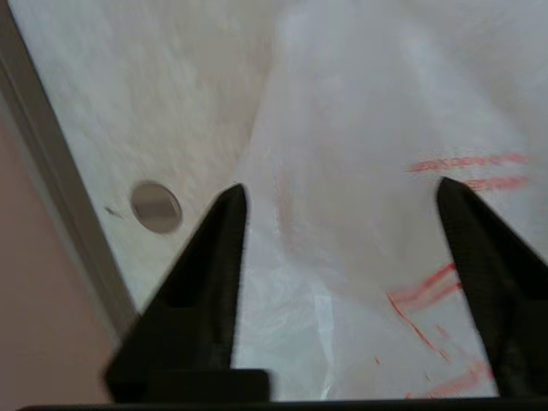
From this vantage point, how far off is pixel (126, 237)? [millimeters] 440
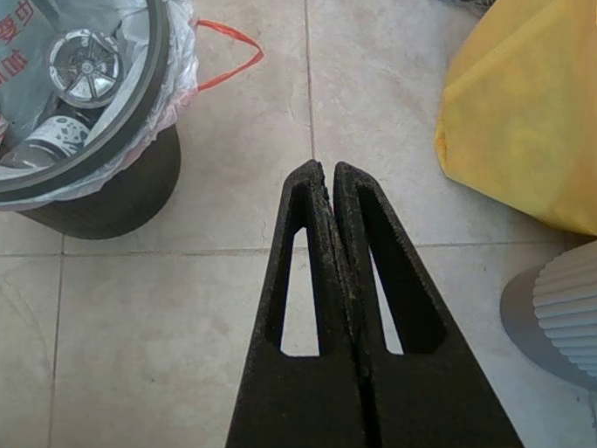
From this vantage point, how far off is pixel (102, 127)? [millimeters] 448
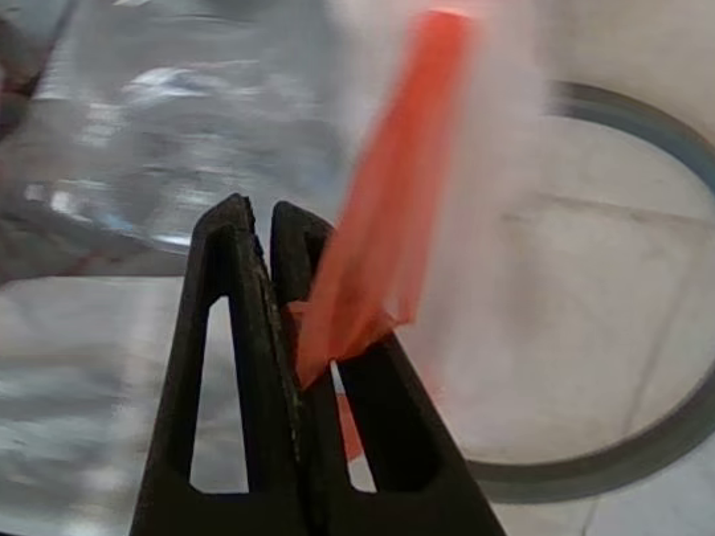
From this vantage point, how far off is pixel (575, 114)? [millimeters] 426
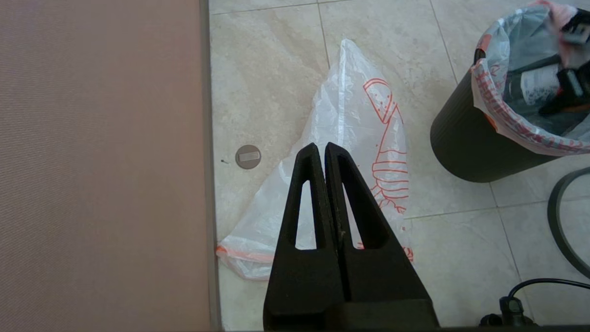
From this vantage point, how far off is pixel (158, 318)? [millimeters] 390
